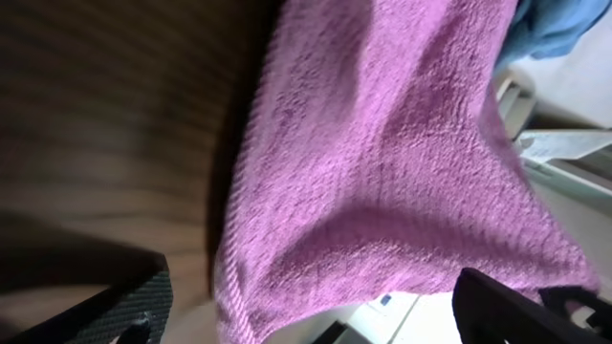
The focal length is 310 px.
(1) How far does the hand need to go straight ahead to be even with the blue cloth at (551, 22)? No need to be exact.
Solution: approximately 32 centimeters
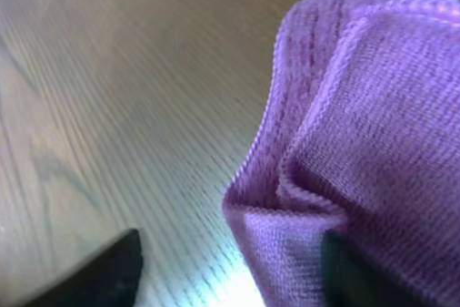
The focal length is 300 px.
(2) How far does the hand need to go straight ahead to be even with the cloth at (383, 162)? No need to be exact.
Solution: approximately 1 centimeter
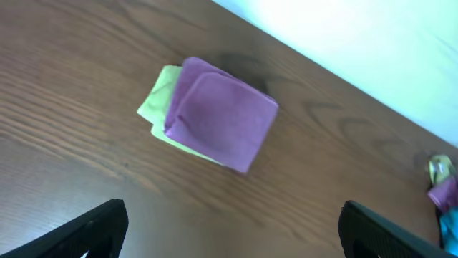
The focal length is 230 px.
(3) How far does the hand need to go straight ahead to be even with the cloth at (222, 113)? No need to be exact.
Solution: approximately 23 centimeters
